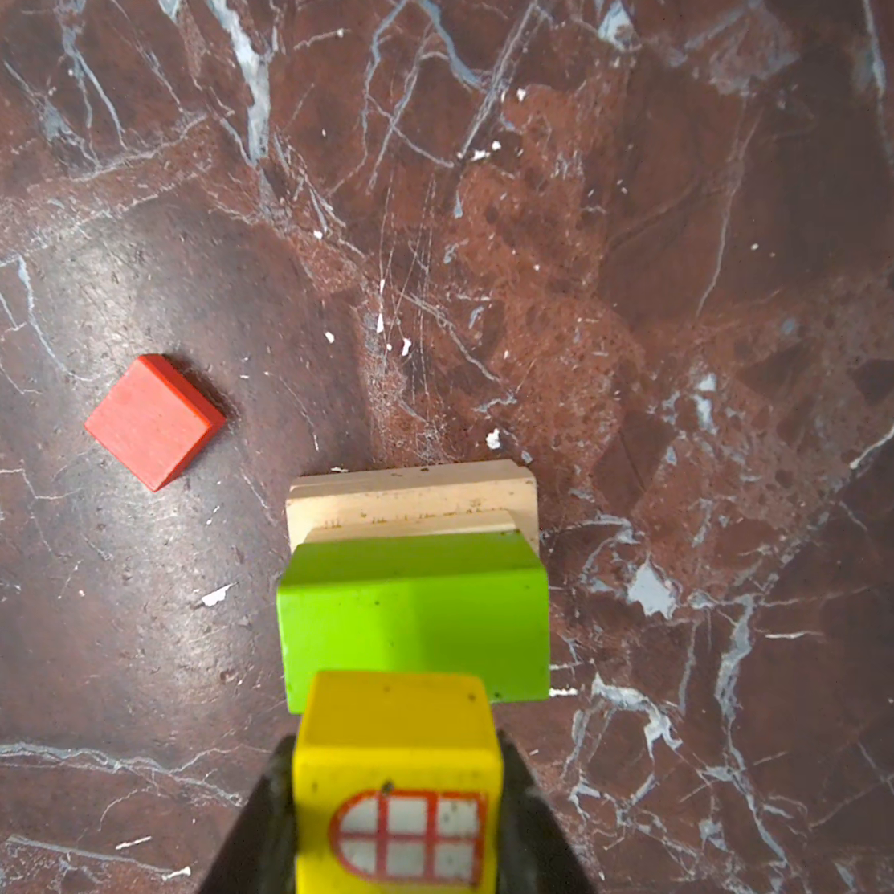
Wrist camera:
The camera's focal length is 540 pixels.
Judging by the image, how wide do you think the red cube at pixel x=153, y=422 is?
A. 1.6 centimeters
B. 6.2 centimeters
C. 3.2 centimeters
C

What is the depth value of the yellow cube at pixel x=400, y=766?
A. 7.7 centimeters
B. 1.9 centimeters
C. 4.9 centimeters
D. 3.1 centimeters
A

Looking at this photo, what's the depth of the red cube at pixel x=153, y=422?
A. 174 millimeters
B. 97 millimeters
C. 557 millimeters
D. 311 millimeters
A

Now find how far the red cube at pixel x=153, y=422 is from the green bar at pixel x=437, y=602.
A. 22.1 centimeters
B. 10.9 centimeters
B

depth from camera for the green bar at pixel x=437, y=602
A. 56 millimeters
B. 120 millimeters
B

